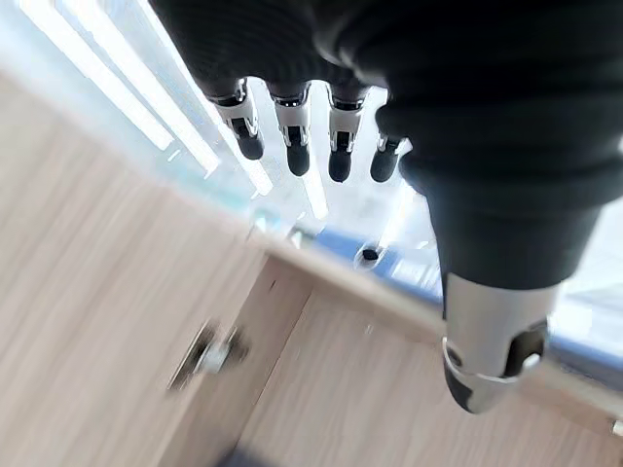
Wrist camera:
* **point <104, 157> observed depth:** 16.8 centimeters
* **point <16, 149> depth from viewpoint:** 13.8 centimeters
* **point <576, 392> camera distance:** 26.1 centimeters
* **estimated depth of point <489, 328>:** 7.1 centimeters
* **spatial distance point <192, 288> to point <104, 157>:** 11.6 centimeters
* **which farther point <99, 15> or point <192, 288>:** Point <192, 288>
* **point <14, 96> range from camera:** 13.1 centimeters
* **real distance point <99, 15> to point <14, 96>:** 5.7 centimeters
